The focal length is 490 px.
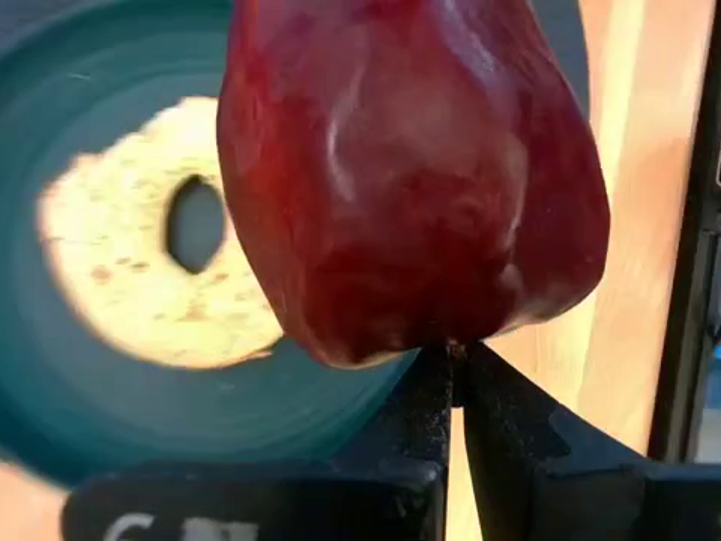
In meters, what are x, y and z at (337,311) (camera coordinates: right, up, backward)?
(-0.004, -0.007, -0.083)

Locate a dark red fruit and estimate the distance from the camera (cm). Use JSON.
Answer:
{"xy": [410, 179], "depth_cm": 7.3}

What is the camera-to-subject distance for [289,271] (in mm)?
85

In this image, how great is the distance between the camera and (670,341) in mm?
261

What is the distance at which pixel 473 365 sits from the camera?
0.293 feet

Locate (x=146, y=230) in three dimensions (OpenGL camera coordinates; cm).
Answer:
(-8.4, 1.6, -20.1)

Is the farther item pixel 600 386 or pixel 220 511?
pixel 600 386

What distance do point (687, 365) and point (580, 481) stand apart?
27.0 centimetres

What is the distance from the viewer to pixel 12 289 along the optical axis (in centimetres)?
19.8

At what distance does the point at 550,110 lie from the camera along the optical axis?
0.078 m

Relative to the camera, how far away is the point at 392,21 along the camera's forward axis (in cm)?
7.2

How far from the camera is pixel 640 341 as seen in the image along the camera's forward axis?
0.850 feet

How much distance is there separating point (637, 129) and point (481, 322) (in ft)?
0.811

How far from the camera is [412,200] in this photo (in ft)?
0.243

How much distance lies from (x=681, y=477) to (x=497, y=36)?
0.222 feet

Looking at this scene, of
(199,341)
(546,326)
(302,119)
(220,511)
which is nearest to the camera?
(220,511)

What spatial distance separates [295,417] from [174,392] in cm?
4.9

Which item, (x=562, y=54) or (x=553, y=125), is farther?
(x=562, y=54)
